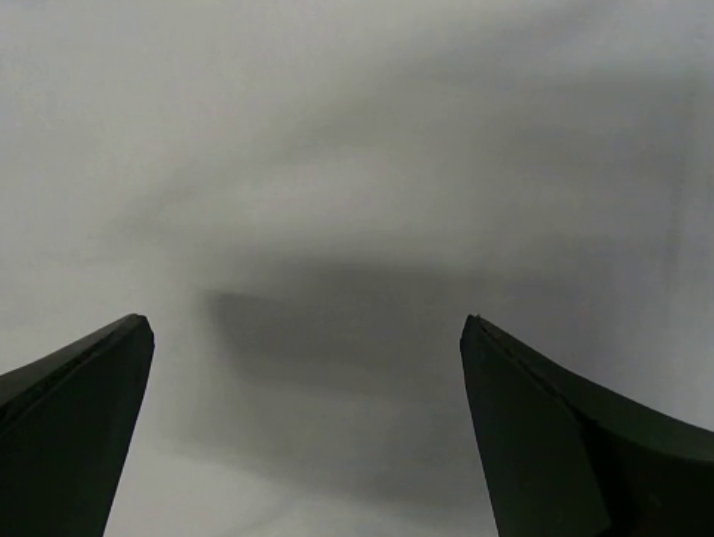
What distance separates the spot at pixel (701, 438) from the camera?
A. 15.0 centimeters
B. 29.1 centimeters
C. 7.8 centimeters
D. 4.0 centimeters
C
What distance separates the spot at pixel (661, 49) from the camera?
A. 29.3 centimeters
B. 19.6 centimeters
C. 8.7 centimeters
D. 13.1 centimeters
D
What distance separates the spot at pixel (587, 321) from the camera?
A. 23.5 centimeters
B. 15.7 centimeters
B
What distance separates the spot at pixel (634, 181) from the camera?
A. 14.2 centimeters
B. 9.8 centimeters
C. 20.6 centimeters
A
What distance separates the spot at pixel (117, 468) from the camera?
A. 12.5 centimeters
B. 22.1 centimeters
A
